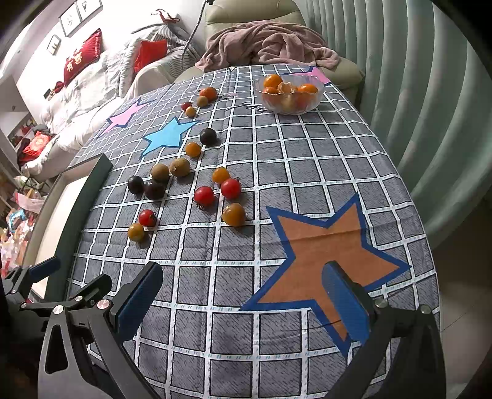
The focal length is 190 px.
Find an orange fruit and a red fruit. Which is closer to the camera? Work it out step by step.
Orange fruit: at (272, 81), depth: about 28.3 cm
Red fruit: at (231, 187), depth: about 19.7 cm
Comparison: 19.7 < 28.3
Closer: red fruit
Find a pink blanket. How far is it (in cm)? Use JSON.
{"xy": [243, 47], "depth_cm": 68.1}
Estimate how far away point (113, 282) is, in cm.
17.2
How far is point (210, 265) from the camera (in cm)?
16.8
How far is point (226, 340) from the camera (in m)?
0.127
